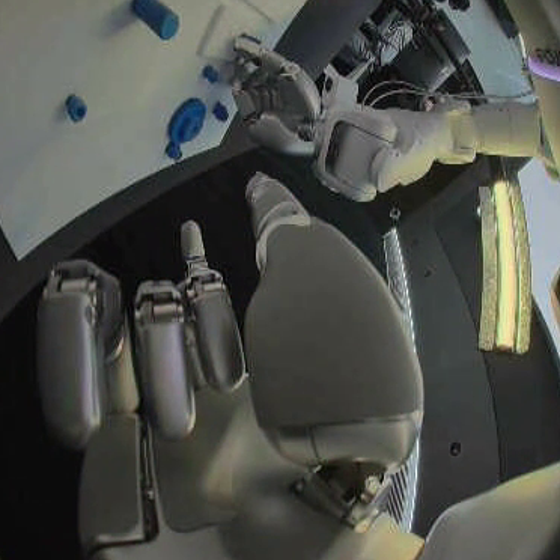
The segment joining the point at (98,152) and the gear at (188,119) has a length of 12.2 cm.
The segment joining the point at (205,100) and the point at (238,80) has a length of 5.3 cm.
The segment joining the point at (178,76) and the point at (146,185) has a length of 17.4 cm.
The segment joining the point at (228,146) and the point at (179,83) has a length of 30.8 cm.
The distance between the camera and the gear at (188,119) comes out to 21.1 cm.
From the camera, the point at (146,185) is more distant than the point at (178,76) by 12.0 cm.
